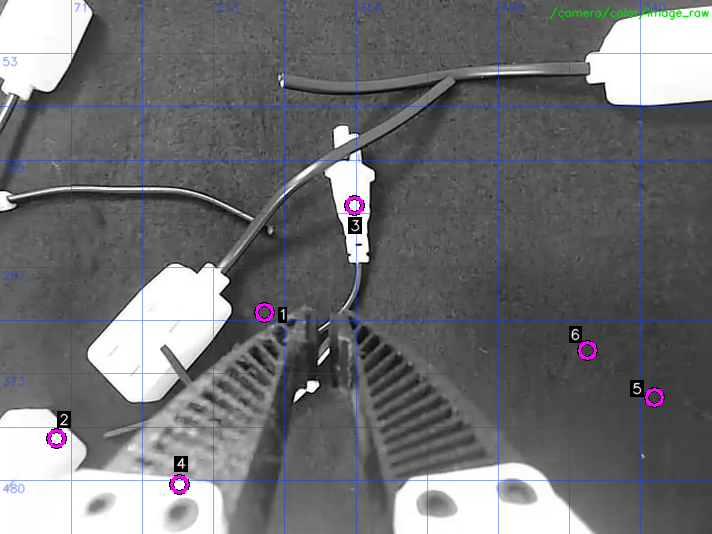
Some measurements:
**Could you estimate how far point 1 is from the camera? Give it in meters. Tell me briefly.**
By my estimate, point 1 is 0.202 m from the camera.

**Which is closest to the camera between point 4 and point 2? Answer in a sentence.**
Comparing point 4 with point 2, the nearer to the camera is point 4.

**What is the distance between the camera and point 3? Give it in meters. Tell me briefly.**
Looking through the camera, point 3 is about 0.194 m away.

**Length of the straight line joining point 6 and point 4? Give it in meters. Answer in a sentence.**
A string stretched from point 6 to point 4 would measure 0.150 m.

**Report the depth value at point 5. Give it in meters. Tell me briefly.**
Point 5 appears at a camera distance of 0.174 m.

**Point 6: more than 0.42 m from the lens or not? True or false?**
false

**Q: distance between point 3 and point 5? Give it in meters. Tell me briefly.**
The 3D distance between point 3 and point 5 comes to 0.125 m.

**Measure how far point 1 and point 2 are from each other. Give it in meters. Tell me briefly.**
As the crow flies, point 1 to point 2 is 0.093 m.

